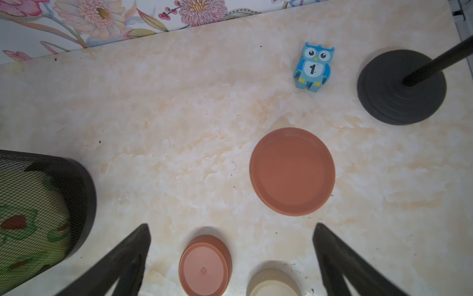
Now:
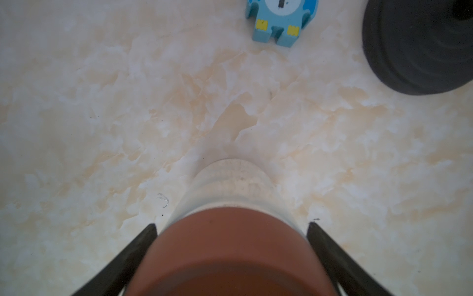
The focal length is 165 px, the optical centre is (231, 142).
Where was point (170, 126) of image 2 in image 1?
[246, 123]
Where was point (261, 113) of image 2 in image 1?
[297, 123]
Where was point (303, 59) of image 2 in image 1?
[323, 98]
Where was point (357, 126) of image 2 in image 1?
[356, 138]
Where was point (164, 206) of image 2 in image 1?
[233, 169]
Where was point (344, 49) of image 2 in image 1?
[347, 96]
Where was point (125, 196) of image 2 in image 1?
[212, 159]
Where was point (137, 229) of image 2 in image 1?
[214, 181]
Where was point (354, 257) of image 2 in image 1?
[360, 231]
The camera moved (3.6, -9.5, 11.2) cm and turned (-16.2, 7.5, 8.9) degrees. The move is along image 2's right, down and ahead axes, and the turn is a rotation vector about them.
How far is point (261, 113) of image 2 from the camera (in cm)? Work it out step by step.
Same point in image 1: (297, 123)
Lens distortion: small
Without the rotation = (297, 123) rotated by (16.2, -7.5, -8.9) degrees = (270, 66)
Shift in y = 66 - 113 = -47 px
Pixels from centre = 66 - 142 = -76 px
Depth = (focal length · move down - pixels from centre · move ahead) / shift = (165 · (-9.5) - (-76) · 11.2) / (-47) = (-1567.5 - (-851.2)) / (-47) = -716.3 / (-47) = 15.2 cm
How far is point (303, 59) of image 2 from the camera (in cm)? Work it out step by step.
Same point in image 1: (323, 98)
Lens distortion: small, but non-square pixels can throw off triangulation
Estimated depth ≈ 14.8 cm
